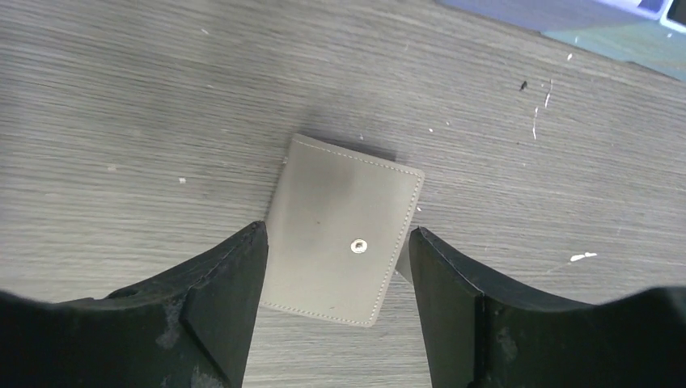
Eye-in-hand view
Grasp planning: width of the card holder near (346, 196) (centimetres)?

Close to 8.0 centimetres.

What distance is the card holder near (346, 196) from the camera at (centimetres)?

Roughly 19.8 centimetres from the viewpoint.

